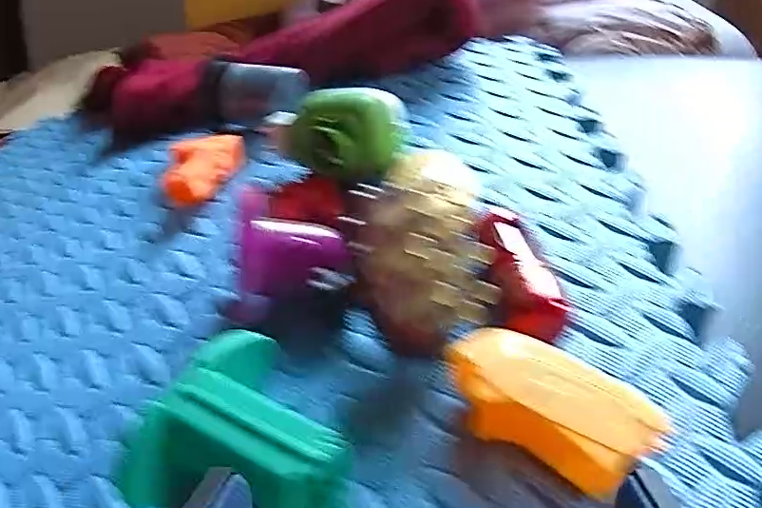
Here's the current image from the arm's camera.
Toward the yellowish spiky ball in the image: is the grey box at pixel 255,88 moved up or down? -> Down
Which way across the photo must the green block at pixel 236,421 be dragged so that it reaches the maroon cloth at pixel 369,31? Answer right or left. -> Right
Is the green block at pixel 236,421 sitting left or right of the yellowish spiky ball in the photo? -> Left
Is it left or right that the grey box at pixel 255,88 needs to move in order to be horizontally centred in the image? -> Right
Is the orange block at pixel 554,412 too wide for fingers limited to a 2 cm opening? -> Yes
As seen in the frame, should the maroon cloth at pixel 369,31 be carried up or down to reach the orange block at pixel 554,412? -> Down
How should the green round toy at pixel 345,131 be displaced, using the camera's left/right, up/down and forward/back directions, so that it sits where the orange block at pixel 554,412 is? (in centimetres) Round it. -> 8 cm to the right; 12 cm down; 12 cm back
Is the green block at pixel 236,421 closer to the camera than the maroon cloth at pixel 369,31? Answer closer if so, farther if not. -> Closer
